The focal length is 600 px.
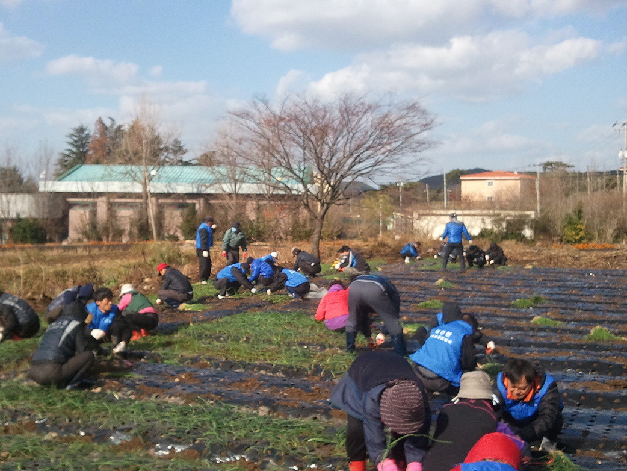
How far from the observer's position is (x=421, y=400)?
3.16 metres

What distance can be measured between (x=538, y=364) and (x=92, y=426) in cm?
333

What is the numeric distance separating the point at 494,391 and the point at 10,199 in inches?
1401

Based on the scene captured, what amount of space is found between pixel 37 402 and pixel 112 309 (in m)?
2.04

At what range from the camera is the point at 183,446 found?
395cm

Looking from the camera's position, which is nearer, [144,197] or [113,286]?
[113,286]

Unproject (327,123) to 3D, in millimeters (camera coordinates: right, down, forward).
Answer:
(394, -3181, 17184)

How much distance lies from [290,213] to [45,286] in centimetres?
845

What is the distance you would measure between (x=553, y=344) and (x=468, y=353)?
2.73 m

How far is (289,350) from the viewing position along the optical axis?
257 inches

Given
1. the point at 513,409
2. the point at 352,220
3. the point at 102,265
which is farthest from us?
the point at 352,220

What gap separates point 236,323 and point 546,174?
5284 cm

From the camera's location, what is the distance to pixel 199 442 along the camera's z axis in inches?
156

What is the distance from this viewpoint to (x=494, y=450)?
2.85 m

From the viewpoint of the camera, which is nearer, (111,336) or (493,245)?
(111,336)

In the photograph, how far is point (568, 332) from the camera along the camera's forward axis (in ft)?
26.3

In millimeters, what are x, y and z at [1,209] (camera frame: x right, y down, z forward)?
(-17261, -1417, 32779)

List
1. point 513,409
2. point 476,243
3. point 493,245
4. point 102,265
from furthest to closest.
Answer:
point 476,243
point 493,245
point 102,265
point 513,409

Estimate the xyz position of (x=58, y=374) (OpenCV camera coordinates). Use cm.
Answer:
(-218, 118, 506)

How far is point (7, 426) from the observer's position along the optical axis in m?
4.34

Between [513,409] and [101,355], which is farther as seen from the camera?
[101,355]

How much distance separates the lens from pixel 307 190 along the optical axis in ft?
57.7

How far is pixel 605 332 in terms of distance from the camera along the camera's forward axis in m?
7.44
